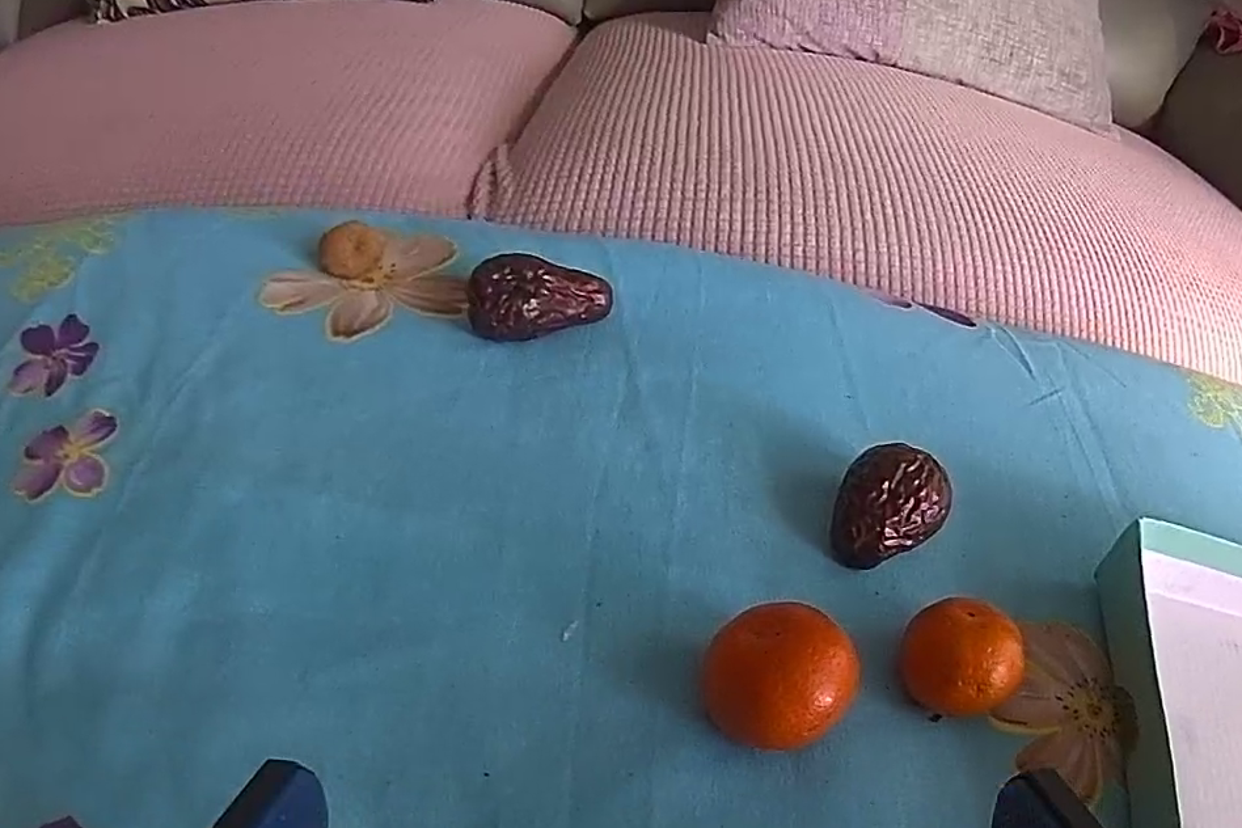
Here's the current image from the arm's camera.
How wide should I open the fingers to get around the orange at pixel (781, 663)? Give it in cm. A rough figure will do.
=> 4 centimeters
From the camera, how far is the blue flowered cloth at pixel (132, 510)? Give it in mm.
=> 214 millimeters
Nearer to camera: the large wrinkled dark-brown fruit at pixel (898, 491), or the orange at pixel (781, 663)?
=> the orange
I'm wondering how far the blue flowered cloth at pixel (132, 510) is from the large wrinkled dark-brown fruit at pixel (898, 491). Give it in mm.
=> 239 millimeters
